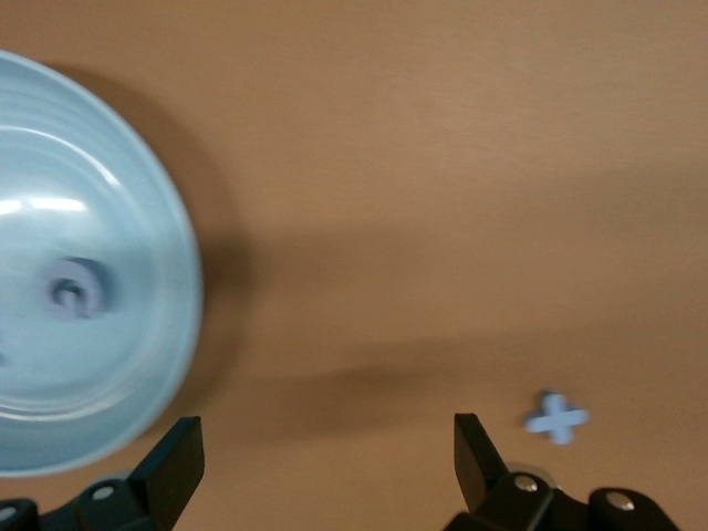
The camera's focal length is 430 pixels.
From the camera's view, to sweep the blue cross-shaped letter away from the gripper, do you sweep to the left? no
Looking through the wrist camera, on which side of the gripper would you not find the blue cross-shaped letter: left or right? left
